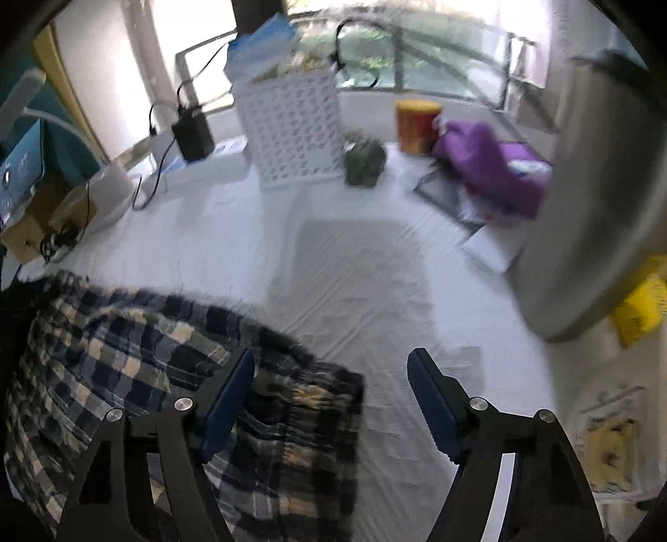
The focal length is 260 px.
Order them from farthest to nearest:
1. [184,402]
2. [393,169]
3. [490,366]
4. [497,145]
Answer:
[393,169], [497,145], [490,366], [184,402]

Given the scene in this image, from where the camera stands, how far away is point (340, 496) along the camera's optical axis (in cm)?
8.8

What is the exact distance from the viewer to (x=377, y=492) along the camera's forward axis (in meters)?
0.09

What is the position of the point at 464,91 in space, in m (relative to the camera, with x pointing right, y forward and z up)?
(0.957, 1.267, 1.390)

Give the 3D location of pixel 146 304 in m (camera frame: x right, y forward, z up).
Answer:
(-0.145, 0.166, -0.016)

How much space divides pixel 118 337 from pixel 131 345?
2.1 centimetres

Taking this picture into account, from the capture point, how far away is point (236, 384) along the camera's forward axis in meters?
0.09

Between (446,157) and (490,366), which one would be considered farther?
(446,157)

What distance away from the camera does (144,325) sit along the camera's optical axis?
0.497 feet

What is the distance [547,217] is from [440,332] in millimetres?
92

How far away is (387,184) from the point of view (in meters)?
0.23

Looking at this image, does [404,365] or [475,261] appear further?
[475,261]

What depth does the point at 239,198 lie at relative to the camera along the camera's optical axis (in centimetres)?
25.6

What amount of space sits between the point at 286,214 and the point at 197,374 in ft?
0.51

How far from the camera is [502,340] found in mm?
129

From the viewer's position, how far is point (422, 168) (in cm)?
24.5

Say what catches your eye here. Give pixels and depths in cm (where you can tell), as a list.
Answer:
- steel tumbler [592, 209]
- white basket [292, 129]: 20.4 cm
- pants [146, 367]: 13.3 cm

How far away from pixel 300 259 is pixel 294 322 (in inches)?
2.05
